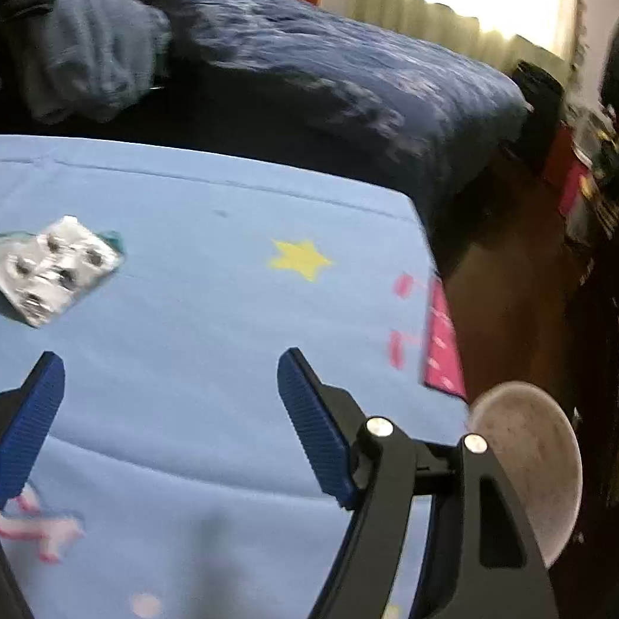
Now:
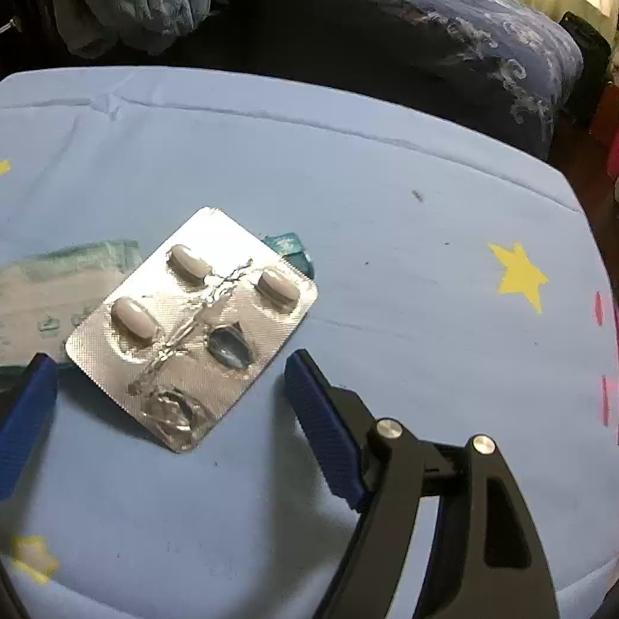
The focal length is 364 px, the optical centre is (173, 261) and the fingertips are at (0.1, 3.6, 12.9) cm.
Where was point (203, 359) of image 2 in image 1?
[53, 282]
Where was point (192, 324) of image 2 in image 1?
[50, 267]
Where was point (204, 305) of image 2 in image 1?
[58, 259]
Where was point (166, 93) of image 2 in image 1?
[80, 157]
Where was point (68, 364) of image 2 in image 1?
out of view
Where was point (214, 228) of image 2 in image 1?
[70, 225]
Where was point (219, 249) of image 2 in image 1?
[70, 235]
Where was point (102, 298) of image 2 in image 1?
[10, 253]
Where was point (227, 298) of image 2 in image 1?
[70, 257]
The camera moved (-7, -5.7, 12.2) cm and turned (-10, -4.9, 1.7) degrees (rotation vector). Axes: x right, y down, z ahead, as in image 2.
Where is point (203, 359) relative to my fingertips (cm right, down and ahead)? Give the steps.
In image 1: (53, 282)
Lens distortion: small
Corrected for the turn = (53, 282) rotated by (10, 4.9, -1.7) degrees = (86, 222)
Shift in y = 222 - 359 = -137 px
Pixels from centre = 222 - 261 = -39 px
Depth = (focal length * move down - pixels from centre * move ahead) / shift = (364 * (-5.7) - (-39) * 12.2) / (-137) = (-2074.8 - (-475.8)) / (-137) = -1599 / (-137) = 11.7 cm
Right of the camera = (x - centre x) * depth / focal length = (203 - 173) * 11.7 / 364 = 1.0 cm
Down from the camera = (y - centre y) * depth / focal length = (359 - 261) * 11.7 / 364 = 3.1 cm
Offset = (right, down, depth) - fingertips = (1.0, 3.1, 11.7) - (0.1, 3.6, 12.9) = (0.9, -0.5, -1.2) cm
Between the fingers? yes
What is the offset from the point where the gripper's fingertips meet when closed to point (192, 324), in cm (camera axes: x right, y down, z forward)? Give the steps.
In image 1: (50, 267)
Lens distortion: small
Corrected for the turn = (50, 267) rotated by (10, 4.9, -1.7) degrees = (82, 207)
Shift in y = 207 - 324 = -117 px
Pixels from centre = 207 - 261 = -54 px
Depth = (focal length * move down - pixels from centre * move ahead) / shift = (364 * (-5.7) - (-54) * 12.2) / (-117) = (-2074.8 - (-658.8)) / (-117) = -1416 / (-117) = 12.1 cm
Right of the camera = (x - centre x) * depth / focal length = (192 - 173) * 12.1 / 364 = 0.6 cm
Down from the camera = (y - centre y) * depth / focal length = (324 - 261) * 12.1 / 364 = 2.1 cm
Offset = (right, down, depth) - fingertips = (0.6, 2.1, 12.1) - (0.1, 3.6, 12.9) = (0.5, -1.5, -0.8) cm
Between the fingers? maybe
